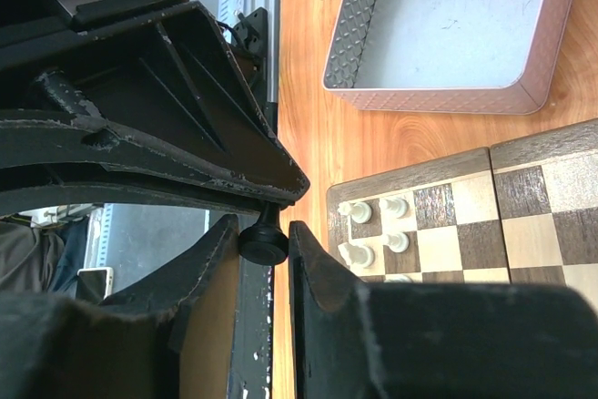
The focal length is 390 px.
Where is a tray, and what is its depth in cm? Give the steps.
Location: (455, 52)
Endpoints: (332, 37), (561, 37)
Size in the image = 561 - 332 = 229 px
Physical size ≈ 18.1 cm
Distance from the camera = focal length * physical size / size in the image = 390 * 18.1 / 229 = 30.8 cm
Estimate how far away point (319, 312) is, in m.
0.07
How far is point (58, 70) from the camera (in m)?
0.10
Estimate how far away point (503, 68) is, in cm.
29.1
